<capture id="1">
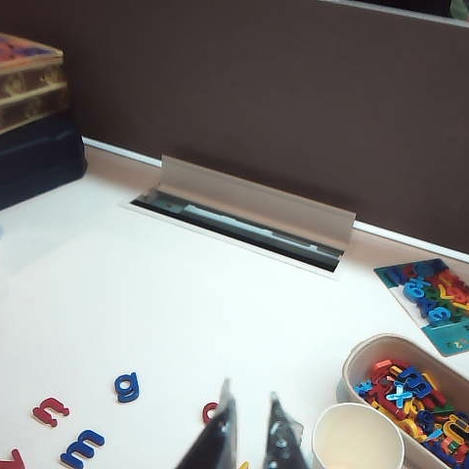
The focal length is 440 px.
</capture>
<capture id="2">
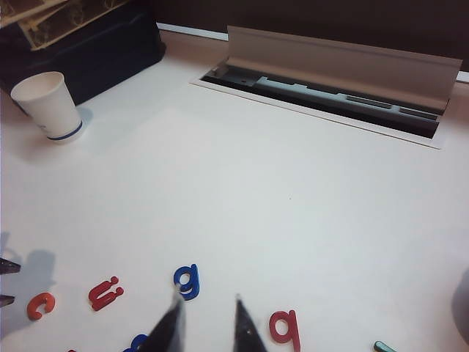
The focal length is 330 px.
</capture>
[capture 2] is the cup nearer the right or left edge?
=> left
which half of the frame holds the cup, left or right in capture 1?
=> right
